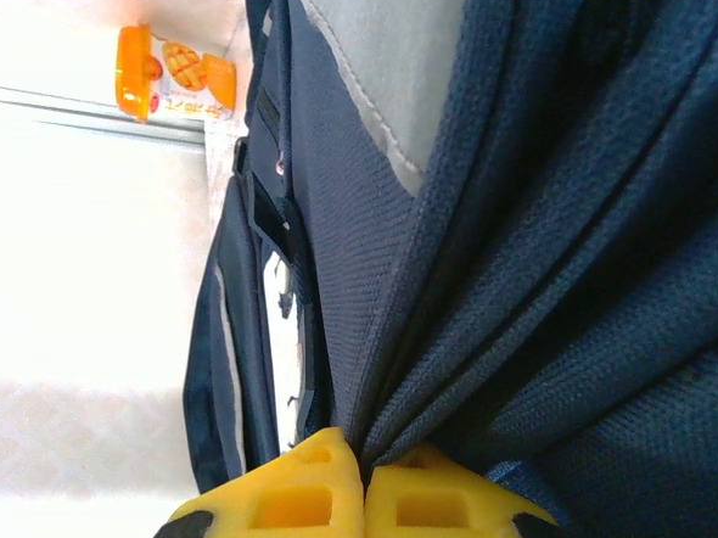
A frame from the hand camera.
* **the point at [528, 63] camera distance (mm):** 56
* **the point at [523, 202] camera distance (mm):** 62
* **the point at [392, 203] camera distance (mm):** 82
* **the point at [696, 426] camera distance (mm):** 60
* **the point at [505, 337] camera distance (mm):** 65
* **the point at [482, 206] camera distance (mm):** 65
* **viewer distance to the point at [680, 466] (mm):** 62
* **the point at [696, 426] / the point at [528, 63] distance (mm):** 50
